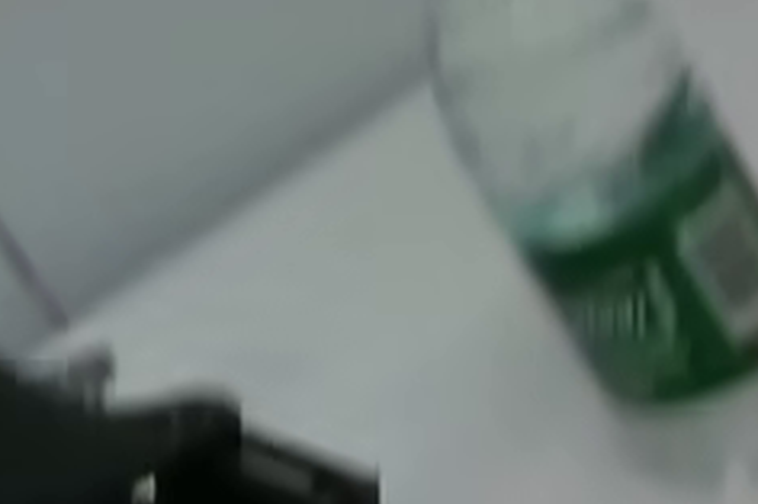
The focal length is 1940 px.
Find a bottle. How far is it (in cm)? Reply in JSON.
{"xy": [579, 120], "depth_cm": 45.1}
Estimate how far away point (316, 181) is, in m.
0.873
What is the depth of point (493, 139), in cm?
46.2
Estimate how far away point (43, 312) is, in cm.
91.8
